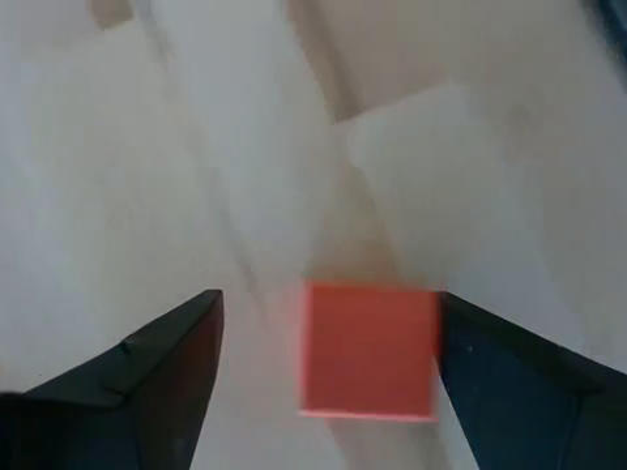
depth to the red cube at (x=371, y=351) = 0.09 m.
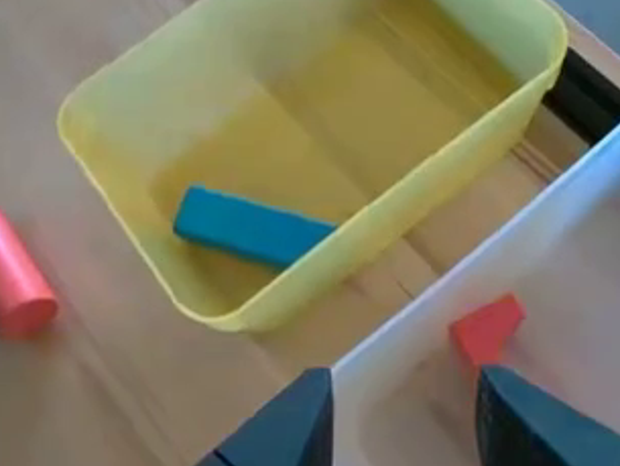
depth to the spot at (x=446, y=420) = 0.28 m.
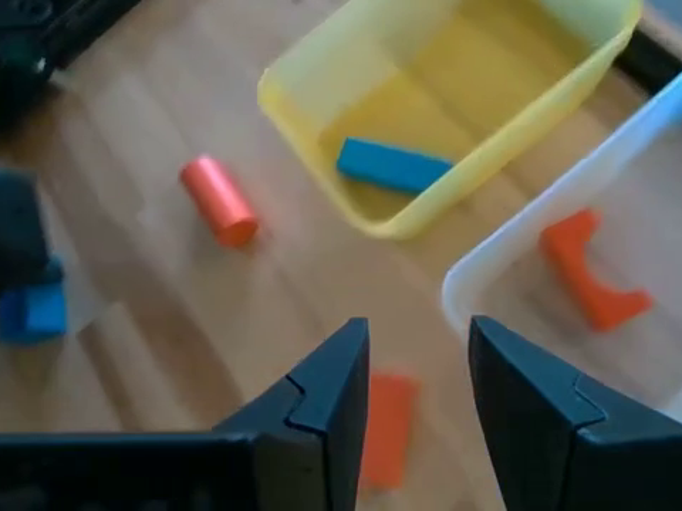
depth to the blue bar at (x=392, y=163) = 0.30 m.
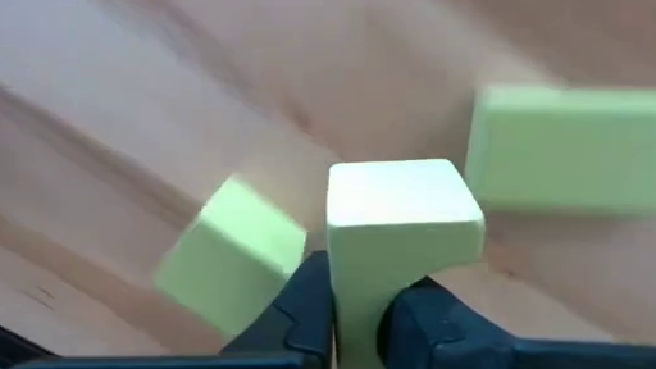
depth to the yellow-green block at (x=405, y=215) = 0.08 m.
